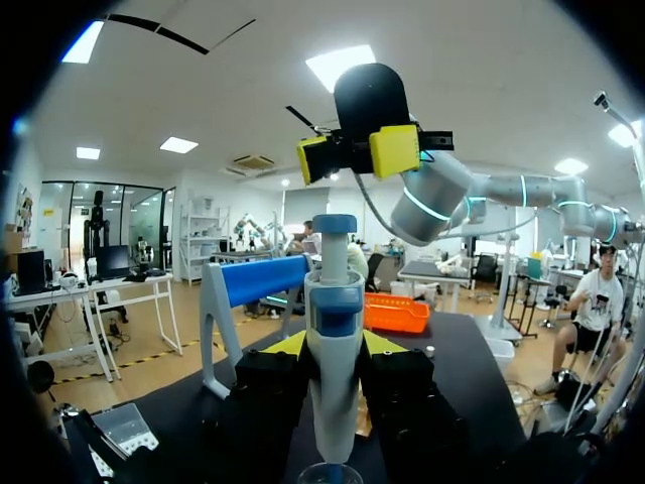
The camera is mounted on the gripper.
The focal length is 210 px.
The estimated depth of the spot at (437, 262) from the camera is 8 feet.
Measured from the camera, the farther of the spot at (514, 283) and the spot at (338, 177) is the spot at (338, 177).
The 3D distance between the spot at (514, 283) and the spot at (338, 177) comes to 16 feet.
Comparing how far the spot at (203, 235) and the spot at (295, 100) are from the camera, the farther is the spot at (203, 235).
In the depth comparison of the spot at (304, 270) and the spot at (419, 108), the closer one is the spot at (304, 270).
The spot at (295, 100) and the spot at (419, 108) sit about 5 feet from each other.
